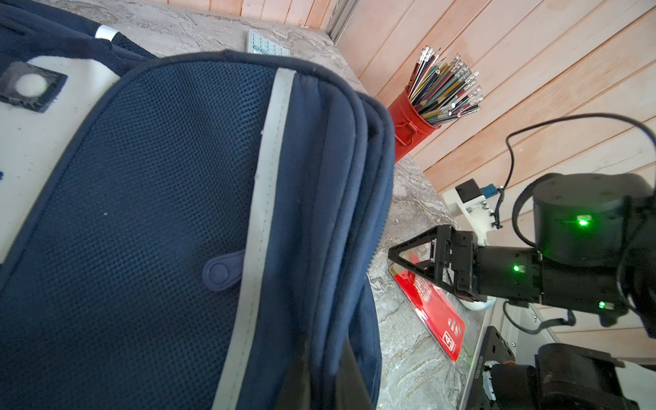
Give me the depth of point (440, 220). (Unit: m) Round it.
Point (440, 220) sits about 0.51 m away.

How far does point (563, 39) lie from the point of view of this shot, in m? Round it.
0.41 m, roughly.

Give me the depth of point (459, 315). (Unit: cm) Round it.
Close to 40 cm.

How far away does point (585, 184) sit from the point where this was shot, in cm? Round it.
The camera is 20 cm from point (585, 184).

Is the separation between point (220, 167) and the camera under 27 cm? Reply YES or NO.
YES.

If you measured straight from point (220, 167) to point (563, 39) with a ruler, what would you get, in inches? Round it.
Approximately 25 in.

